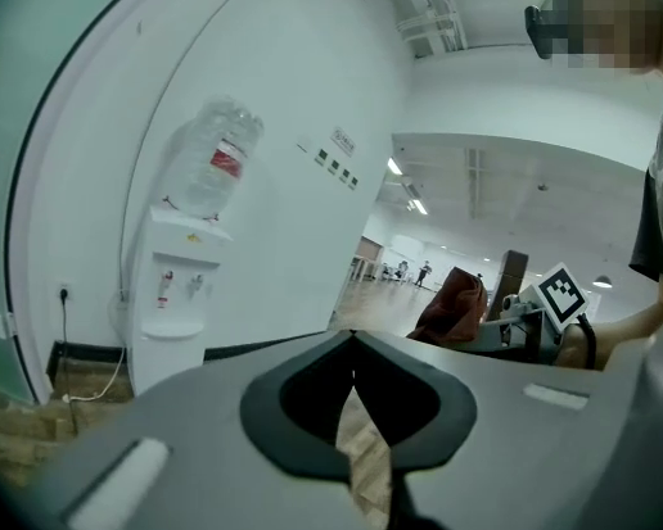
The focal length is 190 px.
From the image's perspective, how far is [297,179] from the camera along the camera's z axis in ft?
3.456

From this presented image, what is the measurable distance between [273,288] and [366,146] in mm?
1257

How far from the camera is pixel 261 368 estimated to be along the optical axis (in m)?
0.076

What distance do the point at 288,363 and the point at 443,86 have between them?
7.347ft

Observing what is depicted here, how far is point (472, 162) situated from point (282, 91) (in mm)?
3412

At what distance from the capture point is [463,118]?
106.4 centimetres

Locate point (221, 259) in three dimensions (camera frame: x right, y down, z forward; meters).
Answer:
(-0.398, -0.011, 0.667)

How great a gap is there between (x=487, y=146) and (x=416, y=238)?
353.0 cm

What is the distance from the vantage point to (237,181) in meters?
0.667

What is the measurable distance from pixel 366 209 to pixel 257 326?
125.8cm

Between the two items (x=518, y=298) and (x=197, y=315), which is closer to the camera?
(x=518, y=298)

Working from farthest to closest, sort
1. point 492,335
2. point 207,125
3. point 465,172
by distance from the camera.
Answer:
point 465,172, point 207,125, point 492,335

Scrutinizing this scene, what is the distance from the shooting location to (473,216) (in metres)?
4.077

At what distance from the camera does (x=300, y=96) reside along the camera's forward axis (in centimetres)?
82.7

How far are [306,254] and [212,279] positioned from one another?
72.0 cm

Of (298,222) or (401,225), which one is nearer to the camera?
(298,222)

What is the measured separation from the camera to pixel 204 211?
606 mm

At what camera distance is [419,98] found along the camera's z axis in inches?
51.88

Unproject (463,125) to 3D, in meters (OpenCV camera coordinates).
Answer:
(1.018, -1.077, 1.068)

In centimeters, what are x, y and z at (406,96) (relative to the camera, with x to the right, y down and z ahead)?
(72.0, -166.3, 140.5)

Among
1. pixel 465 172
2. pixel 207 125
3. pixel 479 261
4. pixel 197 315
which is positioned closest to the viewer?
pixel 207 125

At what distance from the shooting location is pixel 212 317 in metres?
1.010

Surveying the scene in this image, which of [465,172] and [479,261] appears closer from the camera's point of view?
[465,172]
